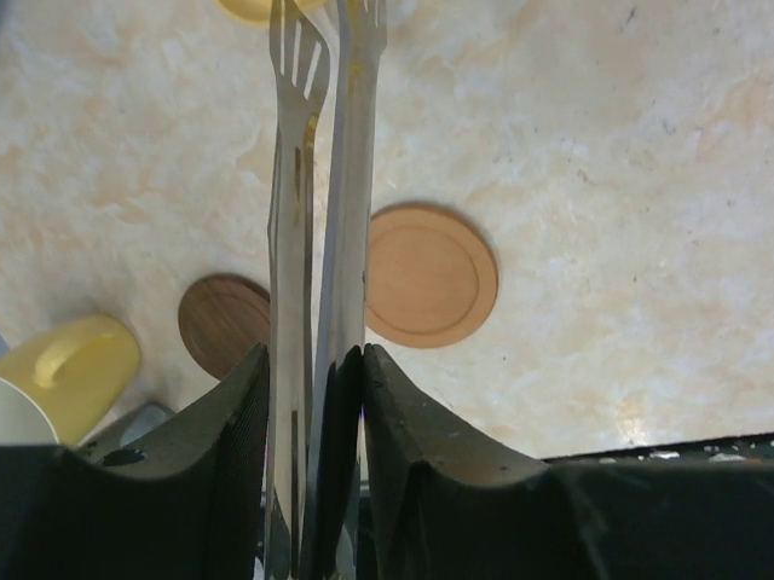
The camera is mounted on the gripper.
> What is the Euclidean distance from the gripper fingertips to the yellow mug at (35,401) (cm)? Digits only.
24.7
